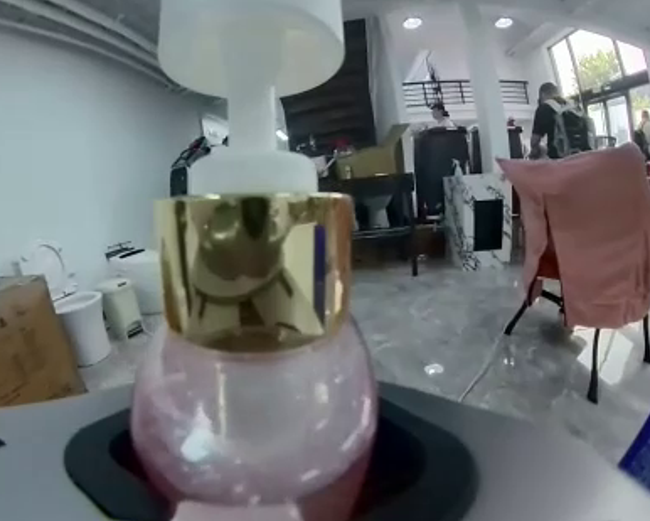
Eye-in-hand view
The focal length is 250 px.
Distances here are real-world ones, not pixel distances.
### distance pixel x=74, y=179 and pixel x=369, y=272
Around 275 centimetres

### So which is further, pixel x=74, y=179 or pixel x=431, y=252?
Pixel x=431, y=252

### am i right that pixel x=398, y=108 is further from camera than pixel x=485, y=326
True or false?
True

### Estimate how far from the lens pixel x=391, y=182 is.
Around 205 centimetres

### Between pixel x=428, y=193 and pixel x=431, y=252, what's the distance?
Around 63 centimetres

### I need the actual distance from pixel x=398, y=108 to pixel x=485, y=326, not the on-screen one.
Around 227 centimetres

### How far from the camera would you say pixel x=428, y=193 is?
Around 267 centimetres

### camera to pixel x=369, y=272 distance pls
Around 240 centimetres

